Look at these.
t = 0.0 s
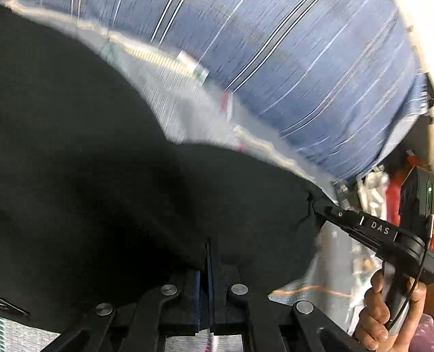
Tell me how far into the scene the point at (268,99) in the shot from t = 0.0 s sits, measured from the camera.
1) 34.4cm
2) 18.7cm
1) 34.4cm
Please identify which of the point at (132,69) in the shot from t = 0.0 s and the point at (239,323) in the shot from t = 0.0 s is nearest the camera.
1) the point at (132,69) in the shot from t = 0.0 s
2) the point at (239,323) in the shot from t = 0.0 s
2) the point at (239,323) in the shot from t = 0.0 s
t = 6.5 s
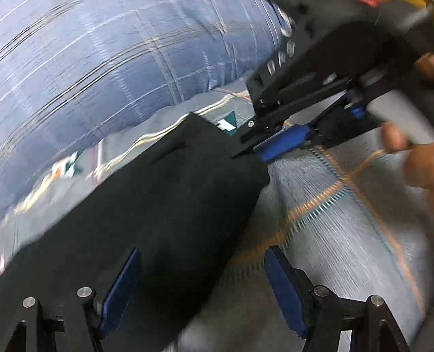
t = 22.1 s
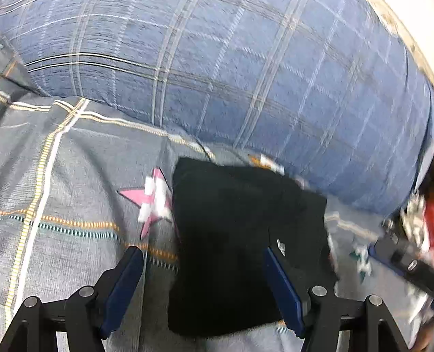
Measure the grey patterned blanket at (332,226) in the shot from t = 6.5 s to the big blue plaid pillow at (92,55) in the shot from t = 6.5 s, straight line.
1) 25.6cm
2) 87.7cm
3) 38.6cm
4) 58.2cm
3) 38.6cm
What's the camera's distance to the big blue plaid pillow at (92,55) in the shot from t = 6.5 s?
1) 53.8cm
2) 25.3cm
2) 25.3cm
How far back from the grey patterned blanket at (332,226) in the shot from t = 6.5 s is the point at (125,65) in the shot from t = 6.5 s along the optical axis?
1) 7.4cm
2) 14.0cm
2) 14.0cm
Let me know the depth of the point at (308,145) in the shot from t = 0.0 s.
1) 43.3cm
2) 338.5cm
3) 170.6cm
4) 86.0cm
1) 43.3cm
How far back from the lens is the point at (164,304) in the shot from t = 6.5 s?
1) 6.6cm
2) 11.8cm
2) 11.8cm
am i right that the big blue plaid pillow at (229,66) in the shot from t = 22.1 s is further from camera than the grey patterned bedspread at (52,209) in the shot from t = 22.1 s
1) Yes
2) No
1) Yes
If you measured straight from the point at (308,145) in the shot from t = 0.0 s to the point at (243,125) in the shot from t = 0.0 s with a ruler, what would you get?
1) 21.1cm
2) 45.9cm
1) 21.1cm
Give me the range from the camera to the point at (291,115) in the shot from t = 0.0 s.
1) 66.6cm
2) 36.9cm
2) 36.9cm
